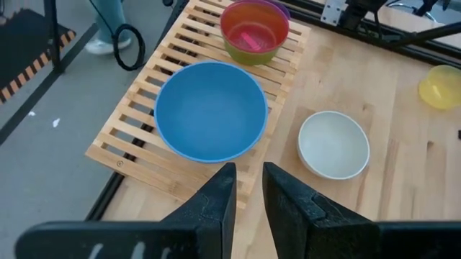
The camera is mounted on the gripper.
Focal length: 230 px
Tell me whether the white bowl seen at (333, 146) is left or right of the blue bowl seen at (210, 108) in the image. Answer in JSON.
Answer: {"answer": "right"}
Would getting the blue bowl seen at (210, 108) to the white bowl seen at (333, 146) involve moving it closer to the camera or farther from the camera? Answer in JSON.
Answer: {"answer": "farther"}
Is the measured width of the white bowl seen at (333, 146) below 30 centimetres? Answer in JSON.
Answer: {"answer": true}
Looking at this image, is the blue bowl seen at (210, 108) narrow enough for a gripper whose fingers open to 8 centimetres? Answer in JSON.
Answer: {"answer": false}
